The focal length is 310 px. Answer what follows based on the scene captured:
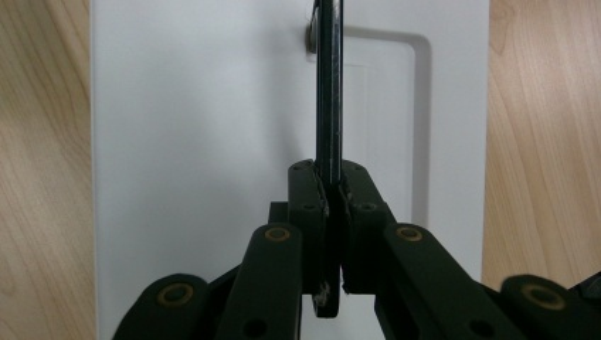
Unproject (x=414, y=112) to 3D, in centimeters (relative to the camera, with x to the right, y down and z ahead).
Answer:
(4.9, -2.4, 13.1)

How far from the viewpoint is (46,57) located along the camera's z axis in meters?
0.137

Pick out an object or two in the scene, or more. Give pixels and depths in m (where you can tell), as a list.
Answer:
- thin black handle (329,84): 0.081 m
- white lid (204,142)

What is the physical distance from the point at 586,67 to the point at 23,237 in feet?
1.088

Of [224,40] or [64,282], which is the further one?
[64,282]

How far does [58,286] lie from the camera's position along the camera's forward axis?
0.482 ft

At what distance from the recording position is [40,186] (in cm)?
14.1

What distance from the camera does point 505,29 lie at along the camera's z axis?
0.600ft

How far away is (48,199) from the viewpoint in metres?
0.142

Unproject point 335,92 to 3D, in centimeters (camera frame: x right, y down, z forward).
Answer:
(0.9, -2.0, 8.2)

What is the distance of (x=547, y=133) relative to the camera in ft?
0.644

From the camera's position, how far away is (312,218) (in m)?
0.072

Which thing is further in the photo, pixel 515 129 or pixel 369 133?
pixel 515 129

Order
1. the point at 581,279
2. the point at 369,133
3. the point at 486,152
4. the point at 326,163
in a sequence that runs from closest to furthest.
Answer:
1. the point at 326,163
2. the point at 369,133
3. the point at 486,152
4. the point at 581,279

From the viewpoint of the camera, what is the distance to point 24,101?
0.137 m

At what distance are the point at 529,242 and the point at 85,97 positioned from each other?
0.270 meters

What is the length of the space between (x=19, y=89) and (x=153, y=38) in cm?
9.1

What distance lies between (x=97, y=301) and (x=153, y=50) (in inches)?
5.01
